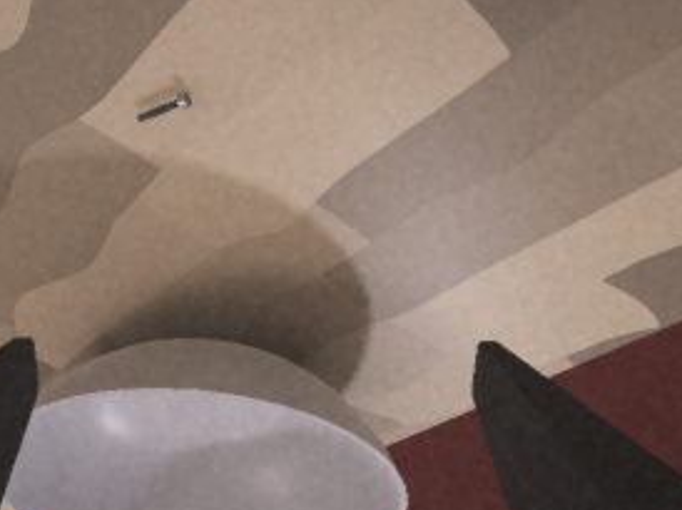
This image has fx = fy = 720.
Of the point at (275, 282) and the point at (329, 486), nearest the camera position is the point at (275, 282).
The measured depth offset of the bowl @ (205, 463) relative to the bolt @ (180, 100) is 6.8 inches.
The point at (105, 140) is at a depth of 9.5 inches.
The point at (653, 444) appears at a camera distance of 92.1 inches.
